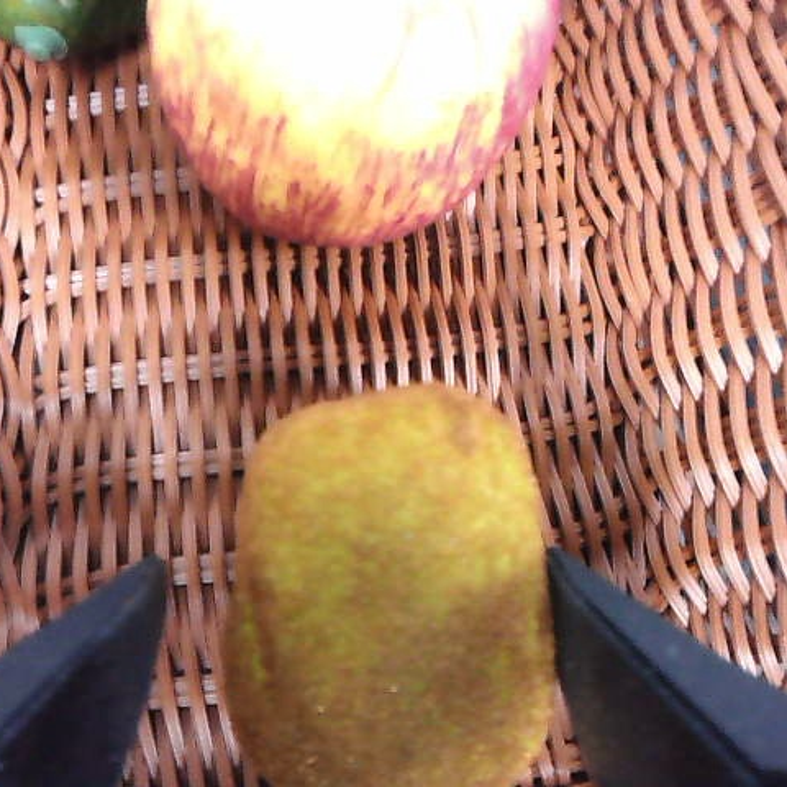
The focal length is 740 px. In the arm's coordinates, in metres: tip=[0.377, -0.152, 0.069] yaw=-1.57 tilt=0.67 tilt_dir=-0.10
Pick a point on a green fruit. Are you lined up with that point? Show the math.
Green fruit: pixel (389, 648)
Spot straight below the gripper: (362, 573)
Error right in the image ≈ 0.003 m
Error up in the image ≈ -0.011 m
Image right, in the arm's axes = (cos(yaw), sin(yaw)) = (cos(-1.57), sin(-1.57)) = (0.001, -1.000)
Image up, in the arm's axes = (-sin(yaw), cos(yaw)) = (1.000, 0.001)
Move = error right × image right + error up × image up = 0.003 × (0.001, -1.000) + (-0.011) × (1.000, 0.001) = (-0.011, -0.003) m
Target = tip + move = (0.377, -0.152) + (-0.011, -0.003) = (0.366, -0.155) m
Length of the move = √((-0.011)² + (-0.003)²) = 0.011 m
Lined up (within 0.02 m)? 0.011 < 0.02, so yes
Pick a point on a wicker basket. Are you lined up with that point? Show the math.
Wicker basket: pixel (61, 348)
Spot straight below the gripper: (362, 573)
Error right in the image ≈ -0.062 m
Error up in the image ≈ 0.050 m
Image right, in the arm's axes = (cos(yaw), sin(yaw)) = (cos(-1.57), sin(-1.57)) = (0.001, -1.000)
Image up, in the arm's axes = (-sin(yaw), cos(yaw)) = (1.000, 0.001)
Move = error right × image right + error up × image up = -0.062 × (0.001, -1.000) + 0.050 × (1.000, 0.001) = (0.050, 0.062) m
Target = tip + move = (0.377, -0.152) + (0.050, 0.062) = (0.427, -0.090) m
Length of the move = √(0.050² + 0.062²) = 0.080 m
Lined up (within 0.02 m)? 0.080 ≥ 0.02, so no
